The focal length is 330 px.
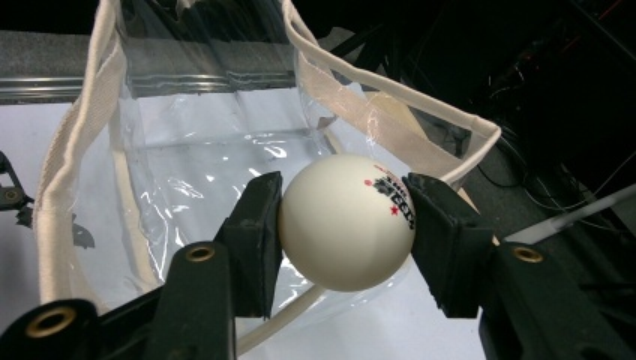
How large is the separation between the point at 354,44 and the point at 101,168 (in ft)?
4.25

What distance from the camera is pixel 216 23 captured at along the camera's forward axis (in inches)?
11.34

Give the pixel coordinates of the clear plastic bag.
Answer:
(216, 158)

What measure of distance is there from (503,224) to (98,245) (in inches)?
59.05

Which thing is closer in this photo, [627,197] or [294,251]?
[294,251]

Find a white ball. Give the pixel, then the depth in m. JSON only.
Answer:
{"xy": [345, 222], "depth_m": 0.080}

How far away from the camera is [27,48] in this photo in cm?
121.6

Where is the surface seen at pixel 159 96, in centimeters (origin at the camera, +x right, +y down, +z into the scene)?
(-18.1, -9.5, 37.2)

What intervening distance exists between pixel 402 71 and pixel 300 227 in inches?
61.09

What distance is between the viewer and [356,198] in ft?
0.27

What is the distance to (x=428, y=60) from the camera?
1.42 meters

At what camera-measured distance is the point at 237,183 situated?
1.154ft

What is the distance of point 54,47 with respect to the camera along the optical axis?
1.26 meters

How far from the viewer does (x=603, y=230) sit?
147.8cm

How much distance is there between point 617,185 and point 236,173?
66.88 inches

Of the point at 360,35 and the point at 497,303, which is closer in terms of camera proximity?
the point at 497,303

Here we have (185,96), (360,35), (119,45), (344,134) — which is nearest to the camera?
(119,45)

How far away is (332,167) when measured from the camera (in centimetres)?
8.9

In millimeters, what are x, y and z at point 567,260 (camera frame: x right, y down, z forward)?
(1074, 347, 1387)
